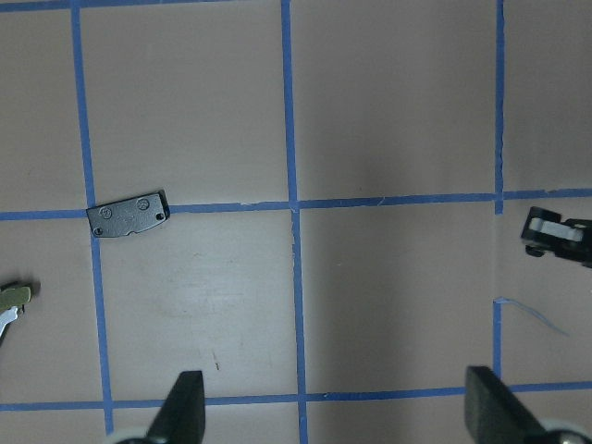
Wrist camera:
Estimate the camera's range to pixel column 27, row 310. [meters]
0.524 meters
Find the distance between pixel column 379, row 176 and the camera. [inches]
20.0 inches
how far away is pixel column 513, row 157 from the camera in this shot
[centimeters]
50.6 centimeters
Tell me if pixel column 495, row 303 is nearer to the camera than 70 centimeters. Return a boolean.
true
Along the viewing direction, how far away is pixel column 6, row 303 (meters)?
0.500 meters
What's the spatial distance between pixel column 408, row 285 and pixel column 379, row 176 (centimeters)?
13.7 centimeters
